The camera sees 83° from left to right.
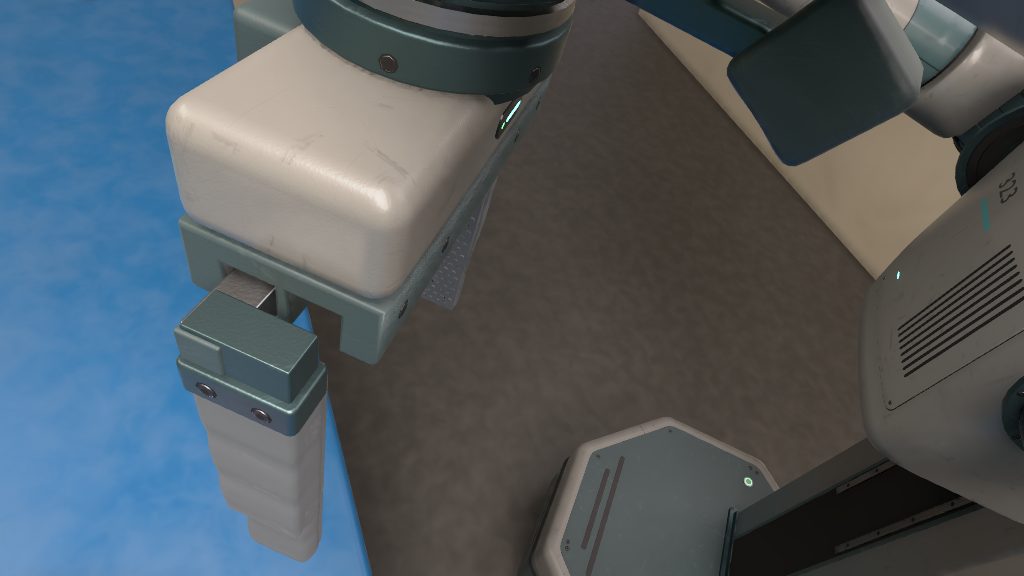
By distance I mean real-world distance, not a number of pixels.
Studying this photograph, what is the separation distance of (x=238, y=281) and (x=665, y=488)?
1187 millimetres

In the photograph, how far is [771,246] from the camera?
2.127 metres

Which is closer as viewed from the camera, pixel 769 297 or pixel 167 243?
pixel 167 243

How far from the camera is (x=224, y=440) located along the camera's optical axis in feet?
0.471

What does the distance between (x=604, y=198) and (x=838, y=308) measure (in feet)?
2.933

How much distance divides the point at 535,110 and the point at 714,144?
2.471 metres

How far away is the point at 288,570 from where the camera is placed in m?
0.516

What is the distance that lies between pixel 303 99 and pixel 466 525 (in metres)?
1.321

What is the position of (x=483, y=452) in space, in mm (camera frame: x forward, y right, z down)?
(1410, -70, 402)

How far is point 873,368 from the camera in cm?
57.3

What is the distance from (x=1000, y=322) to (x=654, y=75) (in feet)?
8.187

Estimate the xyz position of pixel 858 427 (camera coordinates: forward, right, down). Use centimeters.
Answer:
(170.6, 102.4, 41.2)

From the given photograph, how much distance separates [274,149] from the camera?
3.84 inches

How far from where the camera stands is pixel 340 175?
97 mm

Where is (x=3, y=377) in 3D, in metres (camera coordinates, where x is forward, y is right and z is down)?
(0.563, -0.496, 0.087)

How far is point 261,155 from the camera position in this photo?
9.8 centimetres

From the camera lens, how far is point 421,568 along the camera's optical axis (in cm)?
122.5

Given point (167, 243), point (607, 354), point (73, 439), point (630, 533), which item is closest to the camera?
point (73, 439)

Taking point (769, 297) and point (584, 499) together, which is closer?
point (584, 499)

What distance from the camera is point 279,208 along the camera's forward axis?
0.336 ft

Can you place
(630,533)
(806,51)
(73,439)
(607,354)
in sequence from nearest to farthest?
(806,51) → (73,439) → (630,533) → (607,354)

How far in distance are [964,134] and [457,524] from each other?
3.753ft

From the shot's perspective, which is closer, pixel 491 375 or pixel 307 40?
pixel 307 40
